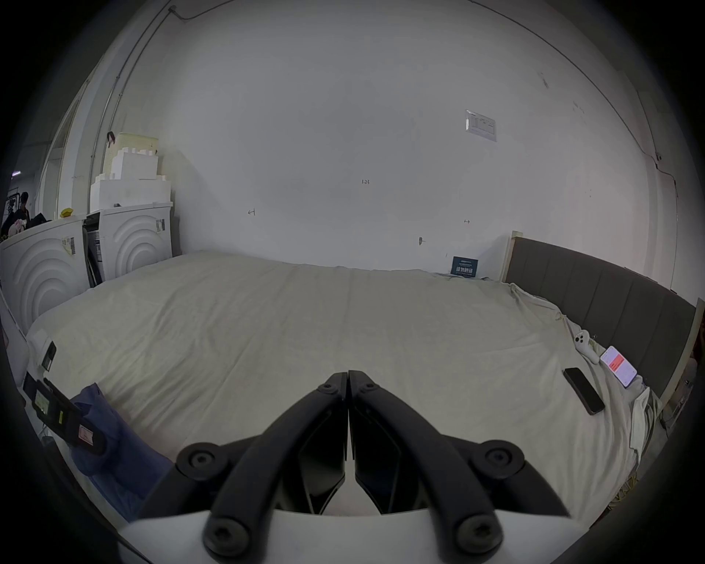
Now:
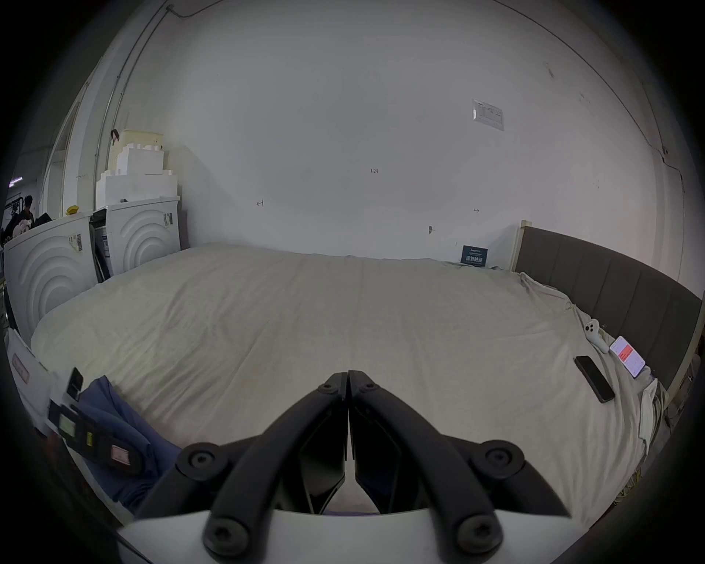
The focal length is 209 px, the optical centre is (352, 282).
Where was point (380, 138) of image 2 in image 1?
[372, 149]
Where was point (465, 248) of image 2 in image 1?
[455, 259]
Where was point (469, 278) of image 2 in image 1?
[459, 290]
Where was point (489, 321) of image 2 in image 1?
[476, 334]
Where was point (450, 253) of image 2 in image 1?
[440, 264]
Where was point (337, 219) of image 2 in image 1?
[328, 229]
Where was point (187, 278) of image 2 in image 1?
[177, 287]
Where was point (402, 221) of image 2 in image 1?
[393, 232]
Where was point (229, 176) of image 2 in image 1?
[222, 184]
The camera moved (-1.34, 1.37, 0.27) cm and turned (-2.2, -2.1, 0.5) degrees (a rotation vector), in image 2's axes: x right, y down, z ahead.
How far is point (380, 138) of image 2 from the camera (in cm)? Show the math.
In image 1: (372, 149)
Lens distortion: too large to triangulate
Depth by eye: about 93.1 cm
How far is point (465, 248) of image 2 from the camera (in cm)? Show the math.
In image 1: (455, 259)
Lens distortion: too large to triangulate
Depth by eye: about 110.4 cm
